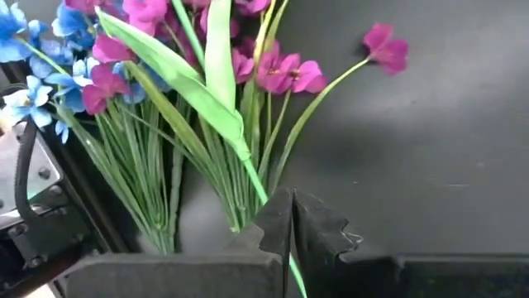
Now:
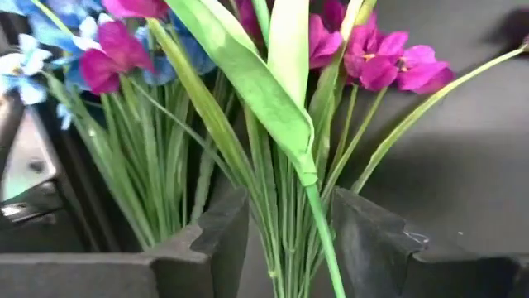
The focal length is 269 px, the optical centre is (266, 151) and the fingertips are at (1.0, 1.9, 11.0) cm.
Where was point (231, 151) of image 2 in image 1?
[193, 144]
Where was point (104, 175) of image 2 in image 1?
[103, 173]
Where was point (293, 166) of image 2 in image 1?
[233, 148]
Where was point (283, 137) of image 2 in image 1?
[222, 130]
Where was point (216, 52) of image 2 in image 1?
[172, 81]
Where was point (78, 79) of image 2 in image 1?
[74, 105]
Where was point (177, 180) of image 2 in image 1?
[156, 171]
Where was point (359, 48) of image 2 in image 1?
[266, 67]
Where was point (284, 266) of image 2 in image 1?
[240, 221]
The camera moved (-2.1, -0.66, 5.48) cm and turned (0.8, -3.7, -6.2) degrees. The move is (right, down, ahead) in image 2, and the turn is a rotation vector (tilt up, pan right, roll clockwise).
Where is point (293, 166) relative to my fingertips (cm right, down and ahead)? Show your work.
In image 1: (233, 148)
Lens distortion: small
Without the rotation = (233, 148) rotated by (-0.8, 3.7, 6.2) degrees = (251, 149)
Disparity in x = 251 - 293 = -42 px
Pixels from centre = 251 - 266 = -15 px
Depth = (focal length * move right - pixels from centre * move ahead) / disparity = (269 * (-2.1) - (-15) * 5.48) / (-42) = (-564.9 - (-82.2)) / (-42) = -482.7 / (-42) = 11.5 cm
Right of the camera = (x - centre x) * depth / focal length = (293 - 266) * 11.5 / 269 = 1.2 cm
Down from the camera = (y - centre y) * depth / focal length = (166 - 151) * 11.5 / 269 = 0.6 cm
Offset = (right, down, depth) - fingertips = (1.2, 0.6, 11.5) - (1.0, 1.9, 11.0) = (0.2, -1.3, 0.5) cm
Is that point where the fingertips would close? maybe
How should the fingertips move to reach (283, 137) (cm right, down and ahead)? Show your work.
In image 1: (222, 130)
Lens distortion: small
Without the rotation = (222, 130) rotated by (-0.8, 3.7, 6.2) degrees = (242, 130)
Disparity in x = 242 - 283 = -41 px
Pixels from centre = 242 - 266 = -24 px
Depth = (focal length * move right - pixels from centre * move ahead) / disparity = (269 * (-2.1) - (-24) * 5.48) / (-41) = (-564.9 - (-131.52)) / (-41) = -433.38 / (-41) = 10.6 cm
Right of the camera = (x - centre x) * depth / focal length = (283 - 266) * 10.6 / 269 = 0.7 cm
Down from the camera = (y - centre y) * depth / focal length = (137 - 151) * 10.6 / 269 = -0.6 cm
Offset = (right, down, depth) - fingertips = (0.7, -0.6, 10.6) - (1.0, 1.9, 11.0) = (-0.3, -2.5, -0.4) cm
Is that point where the fingertips would close? no
